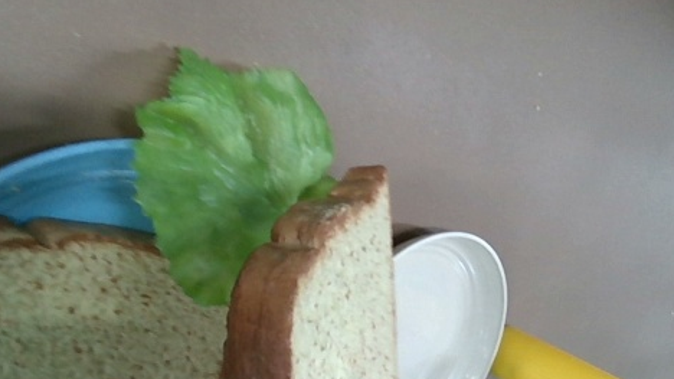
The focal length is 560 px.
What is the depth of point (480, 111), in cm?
37.6
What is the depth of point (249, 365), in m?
0.140
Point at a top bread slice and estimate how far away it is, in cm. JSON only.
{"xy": [51, 349], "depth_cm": 20.3}
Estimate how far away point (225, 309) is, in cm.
23.4
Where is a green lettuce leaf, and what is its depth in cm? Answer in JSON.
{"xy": [236, 146], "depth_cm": 21.3}
